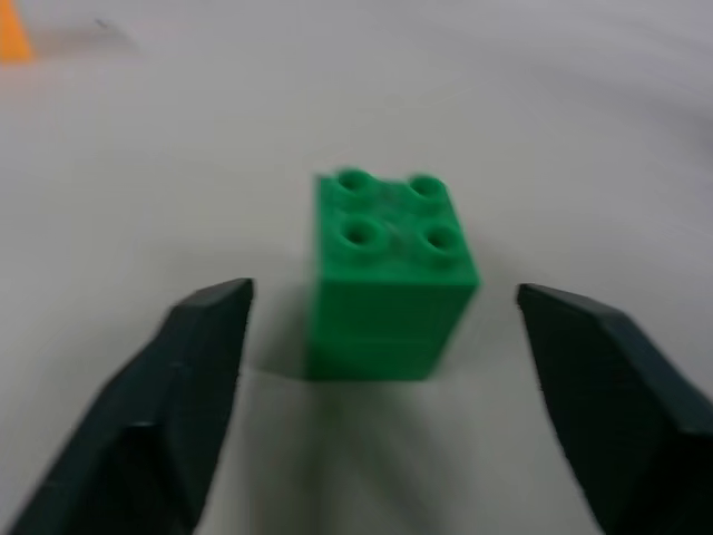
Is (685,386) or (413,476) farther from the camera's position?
(413,476)

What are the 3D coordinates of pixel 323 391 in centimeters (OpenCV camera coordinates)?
(-0.8, 2.9, 10.4)

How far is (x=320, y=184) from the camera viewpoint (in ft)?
0.325

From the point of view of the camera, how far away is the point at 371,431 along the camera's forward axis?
0.325 feet

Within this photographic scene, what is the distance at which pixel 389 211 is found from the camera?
96 millimetres

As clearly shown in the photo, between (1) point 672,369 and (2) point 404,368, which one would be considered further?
(2) point 404,368

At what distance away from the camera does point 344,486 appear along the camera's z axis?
90mm

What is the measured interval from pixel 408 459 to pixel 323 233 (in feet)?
0.172

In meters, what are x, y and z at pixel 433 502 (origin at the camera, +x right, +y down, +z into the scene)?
(0.016, 0.048, 0.090)

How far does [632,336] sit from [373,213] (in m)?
0.053

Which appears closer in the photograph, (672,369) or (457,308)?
(672,369)

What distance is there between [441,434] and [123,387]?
68 millimetres

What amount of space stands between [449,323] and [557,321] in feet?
0.070

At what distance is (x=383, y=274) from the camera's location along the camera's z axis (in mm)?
84

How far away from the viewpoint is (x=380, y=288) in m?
0.085

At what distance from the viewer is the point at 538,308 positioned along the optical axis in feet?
0.292

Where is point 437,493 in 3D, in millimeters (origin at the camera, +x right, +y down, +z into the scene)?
(17, 47, 91)

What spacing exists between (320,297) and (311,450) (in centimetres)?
3.5

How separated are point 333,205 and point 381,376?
4.2 cm

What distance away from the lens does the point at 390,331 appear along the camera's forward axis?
0.094 m

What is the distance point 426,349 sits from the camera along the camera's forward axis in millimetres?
98
